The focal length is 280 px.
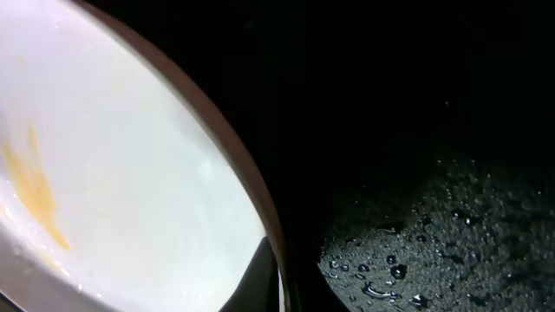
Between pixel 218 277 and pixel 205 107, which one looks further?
pixel 218 277

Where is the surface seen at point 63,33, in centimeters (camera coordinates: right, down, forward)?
(-7.4, -4.2, 9.7)

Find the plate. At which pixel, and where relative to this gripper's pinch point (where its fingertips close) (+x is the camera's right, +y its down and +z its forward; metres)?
(131,174), offset (-0.059, -0.027, 0.021)

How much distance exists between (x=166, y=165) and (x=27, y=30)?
71 millimetres

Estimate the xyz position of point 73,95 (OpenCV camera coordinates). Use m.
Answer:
(-0.078, -0.023, 0.108)

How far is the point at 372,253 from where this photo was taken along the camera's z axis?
0.091 meters

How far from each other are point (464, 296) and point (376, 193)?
0.045 metres

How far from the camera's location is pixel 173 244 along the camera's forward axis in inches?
4.83

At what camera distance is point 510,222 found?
72 millimetres

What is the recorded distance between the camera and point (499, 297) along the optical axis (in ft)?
0.273

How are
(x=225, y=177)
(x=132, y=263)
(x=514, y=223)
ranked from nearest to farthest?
(x=514, y=223), (x=225, y=177), (x=132, y=263)

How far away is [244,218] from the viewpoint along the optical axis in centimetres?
10.2

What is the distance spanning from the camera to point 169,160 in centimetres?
10.4

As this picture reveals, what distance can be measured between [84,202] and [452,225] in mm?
152

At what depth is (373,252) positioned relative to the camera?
0.091m

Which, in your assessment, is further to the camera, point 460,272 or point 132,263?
point 132,263

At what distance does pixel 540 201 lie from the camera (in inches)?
2.65

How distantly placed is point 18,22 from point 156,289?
12.7cm
